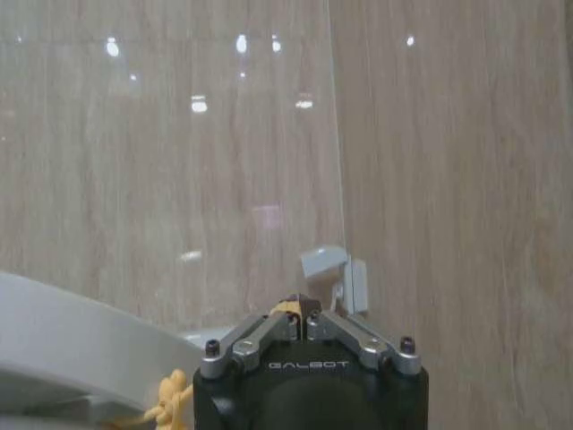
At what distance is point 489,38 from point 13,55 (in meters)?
1.105

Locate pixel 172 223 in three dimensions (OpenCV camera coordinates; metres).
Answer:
(-0.323, 0.008, 0.798)

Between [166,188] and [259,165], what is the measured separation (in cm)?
26.1

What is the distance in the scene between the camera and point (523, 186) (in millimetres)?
309

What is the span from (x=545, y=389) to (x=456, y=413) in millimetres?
155

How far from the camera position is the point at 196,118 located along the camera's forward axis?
2.736 ft

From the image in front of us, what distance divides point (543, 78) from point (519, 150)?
5.5 cm

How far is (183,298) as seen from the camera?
78.1 centimetres

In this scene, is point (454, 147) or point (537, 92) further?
point (454, 147)

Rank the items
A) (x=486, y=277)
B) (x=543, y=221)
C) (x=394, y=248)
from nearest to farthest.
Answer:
1. (x=543, y=221)
2. (x=486, y=277)
3. (x=394, y=248)

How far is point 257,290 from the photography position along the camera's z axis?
0.804 metres

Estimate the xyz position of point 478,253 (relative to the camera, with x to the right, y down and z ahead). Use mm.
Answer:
(244, 33, 373)

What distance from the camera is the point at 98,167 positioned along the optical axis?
0.790 m

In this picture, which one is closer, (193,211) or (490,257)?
(490,257)

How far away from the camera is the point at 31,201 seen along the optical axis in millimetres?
761

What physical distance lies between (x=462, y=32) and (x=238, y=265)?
62.8 cm

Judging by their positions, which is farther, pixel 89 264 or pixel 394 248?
pixel 89 264

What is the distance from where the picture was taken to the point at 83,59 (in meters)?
0.814

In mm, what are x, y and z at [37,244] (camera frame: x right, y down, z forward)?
(-661, 48, 753)

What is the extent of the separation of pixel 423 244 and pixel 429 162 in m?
0.104

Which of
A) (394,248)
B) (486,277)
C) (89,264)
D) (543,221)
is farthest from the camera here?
(89,264)

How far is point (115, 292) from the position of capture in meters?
0.763

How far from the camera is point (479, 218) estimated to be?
369 mm
